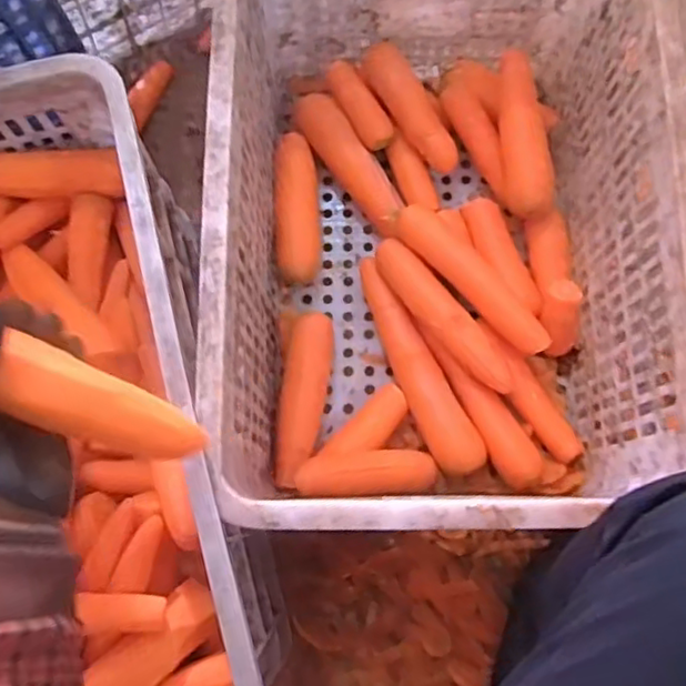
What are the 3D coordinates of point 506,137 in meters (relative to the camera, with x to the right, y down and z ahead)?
(0.172, -0.216, 0.739)

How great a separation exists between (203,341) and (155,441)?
0.352 feet

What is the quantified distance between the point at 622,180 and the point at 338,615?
1.607 ft

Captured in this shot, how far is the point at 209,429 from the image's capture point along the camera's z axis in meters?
0.478

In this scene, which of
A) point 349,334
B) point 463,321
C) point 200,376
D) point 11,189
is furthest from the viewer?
point 349,334

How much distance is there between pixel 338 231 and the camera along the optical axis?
781 millimetres

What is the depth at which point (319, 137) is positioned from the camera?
76.5 cm

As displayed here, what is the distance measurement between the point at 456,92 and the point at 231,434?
18.43 inches

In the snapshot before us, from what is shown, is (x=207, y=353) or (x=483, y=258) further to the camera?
(x=483, y=258)

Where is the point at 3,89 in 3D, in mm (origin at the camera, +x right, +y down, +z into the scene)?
(-257, -192, 534)

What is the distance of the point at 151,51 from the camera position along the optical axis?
2.747 feet

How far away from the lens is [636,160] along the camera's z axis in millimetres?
578

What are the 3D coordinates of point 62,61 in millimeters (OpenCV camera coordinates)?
(-212, -213, 534)

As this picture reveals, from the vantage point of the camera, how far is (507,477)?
69.3 centimetres

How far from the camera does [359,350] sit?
29.44 inches

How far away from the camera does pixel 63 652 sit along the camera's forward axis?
33.7 cm

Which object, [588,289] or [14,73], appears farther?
[588,289]

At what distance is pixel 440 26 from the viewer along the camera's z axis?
730 millimetres

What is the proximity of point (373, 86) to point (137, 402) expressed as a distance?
49.6cm

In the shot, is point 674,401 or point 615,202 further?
point 615,202

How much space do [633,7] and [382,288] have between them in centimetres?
33.1

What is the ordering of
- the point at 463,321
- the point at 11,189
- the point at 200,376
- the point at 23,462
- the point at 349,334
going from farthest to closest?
the point at 349,334 → the point at 463,321 → the point at 11,189 → the point at 200,376 → the point at 23,462

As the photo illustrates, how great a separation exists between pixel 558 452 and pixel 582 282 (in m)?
0.173
